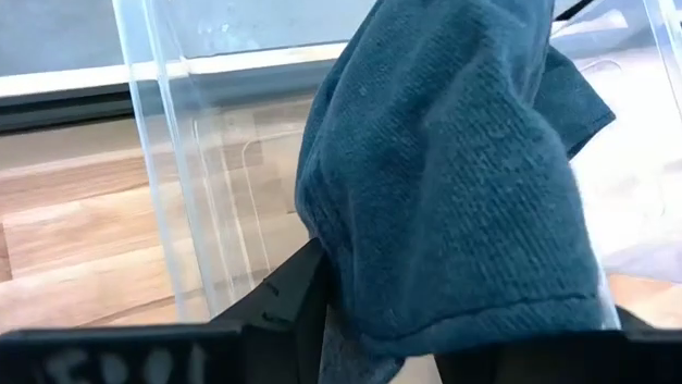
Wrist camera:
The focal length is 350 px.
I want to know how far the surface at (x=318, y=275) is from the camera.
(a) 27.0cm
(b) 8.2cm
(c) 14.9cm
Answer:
(b) 8.2cm
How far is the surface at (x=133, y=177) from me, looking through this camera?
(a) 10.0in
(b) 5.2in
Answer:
(a) 10.0in
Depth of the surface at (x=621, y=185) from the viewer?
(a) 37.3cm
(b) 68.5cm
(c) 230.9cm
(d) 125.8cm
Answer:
(a) 37.3cm
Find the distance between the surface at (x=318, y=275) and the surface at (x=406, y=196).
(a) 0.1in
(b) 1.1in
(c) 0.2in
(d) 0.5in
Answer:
(b) 1.1in
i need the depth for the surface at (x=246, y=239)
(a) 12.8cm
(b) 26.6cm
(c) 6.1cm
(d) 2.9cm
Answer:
(b) 26.6cm
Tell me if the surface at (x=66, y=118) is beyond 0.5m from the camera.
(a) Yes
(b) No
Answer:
(b) No
